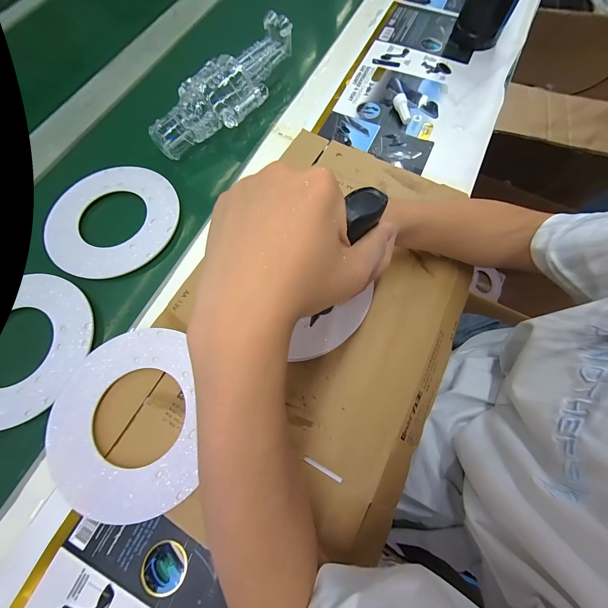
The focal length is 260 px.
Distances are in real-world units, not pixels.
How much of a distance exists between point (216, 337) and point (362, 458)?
9.32 inches

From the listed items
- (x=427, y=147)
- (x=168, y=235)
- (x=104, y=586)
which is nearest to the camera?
(x=104, y=586)

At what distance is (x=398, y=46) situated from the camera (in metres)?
0.496

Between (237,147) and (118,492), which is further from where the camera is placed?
(237,147)

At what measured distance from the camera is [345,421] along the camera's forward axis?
0.293 meters

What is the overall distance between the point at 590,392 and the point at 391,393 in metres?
0.164

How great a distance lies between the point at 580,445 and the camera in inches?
7.76

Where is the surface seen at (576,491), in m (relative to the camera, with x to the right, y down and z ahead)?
(0.204, 0.140, 0.194)

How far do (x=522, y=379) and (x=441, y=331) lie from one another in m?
0.094

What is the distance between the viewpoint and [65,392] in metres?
0.302

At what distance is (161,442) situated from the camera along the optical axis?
283 mm

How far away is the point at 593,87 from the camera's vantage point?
873mm

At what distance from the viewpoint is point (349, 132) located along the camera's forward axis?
434mm

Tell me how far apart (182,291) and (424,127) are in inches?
18.55

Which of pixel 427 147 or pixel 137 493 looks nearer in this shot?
pixel 137 493

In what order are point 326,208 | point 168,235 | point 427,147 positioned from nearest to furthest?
point 326,208, point 168,235, point 427,147

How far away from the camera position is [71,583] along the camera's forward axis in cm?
24.7

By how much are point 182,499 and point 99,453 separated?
104 millimetres

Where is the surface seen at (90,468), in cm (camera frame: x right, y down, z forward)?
(-22.3, 17.2, 27.1)

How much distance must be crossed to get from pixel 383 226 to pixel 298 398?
0.213m

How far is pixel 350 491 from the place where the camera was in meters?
0.271

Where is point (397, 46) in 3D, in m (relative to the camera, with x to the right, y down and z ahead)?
(0.180, -0.494, 0.496)
